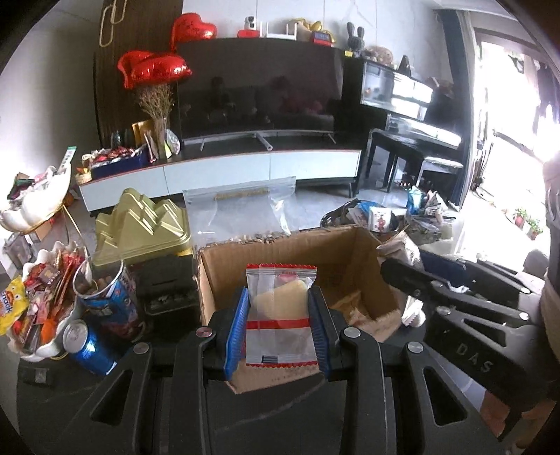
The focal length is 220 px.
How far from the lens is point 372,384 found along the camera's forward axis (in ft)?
0.15

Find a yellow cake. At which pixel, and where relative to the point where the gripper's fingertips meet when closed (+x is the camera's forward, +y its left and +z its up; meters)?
(280, 315), offset (-0.018, -0.002, -0.008)

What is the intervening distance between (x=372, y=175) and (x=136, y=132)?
206.4 cm

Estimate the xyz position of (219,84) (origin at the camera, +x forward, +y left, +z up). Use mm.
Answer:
(1101, 373, 996)

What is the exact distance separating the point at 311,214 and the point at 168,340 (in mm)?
1199

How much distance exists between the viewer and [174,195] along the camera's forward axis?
3.927 ft

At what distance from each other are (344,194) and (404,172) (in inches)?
23.25

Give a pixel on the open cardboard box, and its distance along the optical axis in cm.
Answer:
[353,245], 32.3 cm

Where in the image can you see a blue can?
(88, 345)

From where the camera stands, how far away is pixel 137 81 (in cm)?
74.6

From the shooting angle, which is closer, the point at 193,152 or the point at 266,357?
the point at 266,357

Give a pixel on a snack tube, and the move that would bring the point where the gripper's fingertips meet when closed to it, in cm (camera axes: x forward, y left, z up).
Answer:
[109, 298], offset (8.0, 22.1, -4.4)

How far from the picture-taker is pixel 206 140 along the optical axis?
4.348ft

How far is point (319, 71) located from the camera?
3.880 feet

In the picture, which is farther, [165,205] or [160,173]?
[160,173]

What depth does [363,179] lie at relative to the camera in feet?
5.13

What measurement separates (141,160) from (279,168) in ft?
2.83

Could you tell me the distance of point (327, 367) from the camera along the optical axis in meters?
0.06

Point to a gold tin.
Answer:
(144, 228)

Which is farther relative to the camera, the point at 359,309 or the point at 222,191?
the point at 222,191

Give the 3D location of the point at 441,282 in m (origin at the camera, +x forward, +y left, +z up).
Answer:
(0.096, -0.095, -0.026)

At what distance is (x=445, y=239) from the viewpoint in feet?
1.31
